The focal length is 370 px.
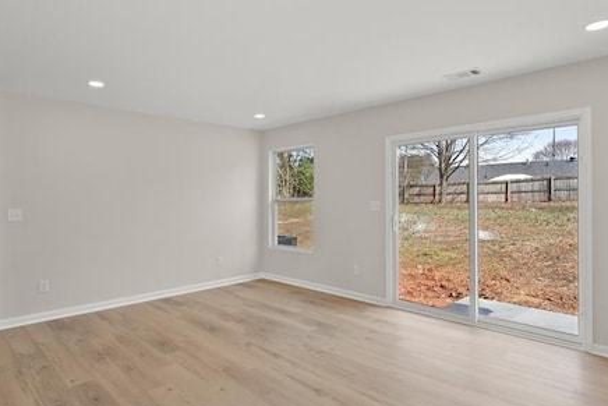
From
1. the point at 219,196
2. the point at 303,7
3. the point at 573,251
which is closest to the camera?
the point at 303,7

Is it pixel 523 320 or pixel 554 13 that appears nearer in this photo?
pixel 554 13

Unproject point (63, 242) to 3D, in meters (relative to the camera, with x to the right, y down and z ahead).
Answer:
(-2.75, 0.44, 3.95)

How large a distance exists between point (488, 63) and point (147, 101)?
137 inches

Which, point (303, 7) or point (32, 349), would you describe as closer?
point (303, 7)

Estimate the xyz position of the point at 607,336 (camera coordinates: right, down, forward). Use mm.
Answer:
(2432, 1084, 3316)

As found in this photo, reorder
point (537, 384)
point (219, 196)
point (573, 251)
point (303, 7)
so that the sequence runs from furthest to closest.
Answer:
point (219, 196) > point (573, 251) > point (537, 384) > point (303, 7)

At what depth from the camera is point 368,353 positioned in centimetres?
322

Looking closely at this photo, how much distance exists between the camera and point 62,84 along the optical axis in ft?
11.2

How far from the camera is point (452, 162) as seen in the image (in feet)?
14.0

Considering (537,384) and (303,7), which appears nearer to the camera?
(303,7)

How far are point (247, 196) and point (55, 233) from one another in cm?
283

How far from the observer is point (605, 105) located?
3.31 metres

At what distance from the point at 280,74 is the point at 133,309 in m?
3.18

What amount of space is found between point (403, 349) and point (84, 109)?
14.0ft

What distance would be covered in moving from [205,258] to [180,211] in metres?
0.82

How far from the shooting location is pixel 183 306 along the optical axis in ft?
14.5

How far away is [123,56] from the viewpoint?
111 inches

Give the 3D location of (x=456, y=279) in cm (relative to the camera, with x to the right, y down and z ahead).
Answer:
(162, 83, 422)

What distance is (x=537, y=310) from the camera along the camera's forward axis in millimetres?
3785

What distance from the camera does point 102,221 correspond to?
14.0 ft

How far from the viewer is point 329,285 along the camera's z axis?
5.27m

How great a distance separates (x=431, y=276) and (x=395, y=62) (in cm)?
246
